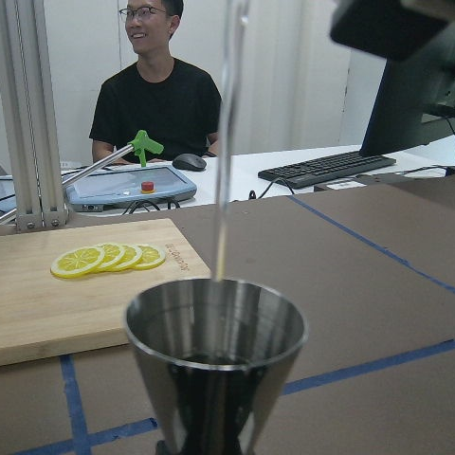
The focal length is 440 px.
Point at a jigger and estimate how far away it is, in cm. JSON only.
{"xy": [217, 345], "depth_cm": 13.9}
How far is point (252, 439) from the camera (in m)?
0.114
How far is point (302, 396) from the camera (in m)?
0.324
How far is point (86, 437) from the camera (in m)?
0.290
